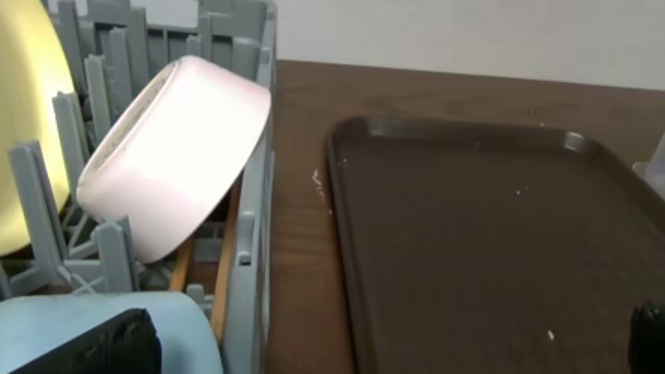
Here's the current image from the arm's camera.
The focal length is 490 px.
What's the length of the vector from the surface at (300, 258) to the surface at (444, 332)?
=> Approx. 10.5cm
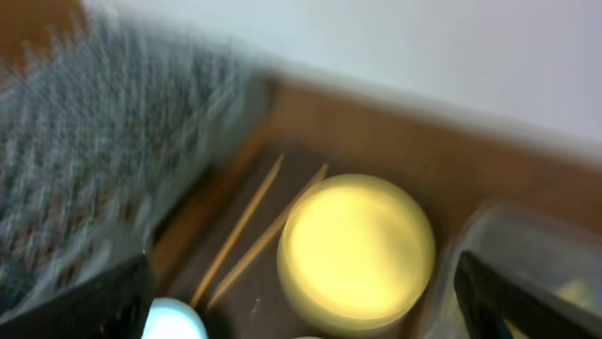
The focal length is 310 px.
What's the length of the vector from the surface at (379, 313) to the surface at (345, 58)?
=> Approx. 40.6cm
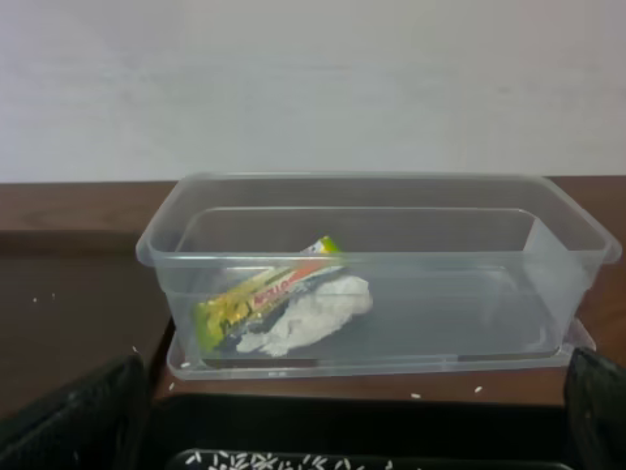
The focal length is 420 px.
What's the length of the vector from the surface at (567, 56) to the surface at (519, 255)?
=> Approx. 42.4cm
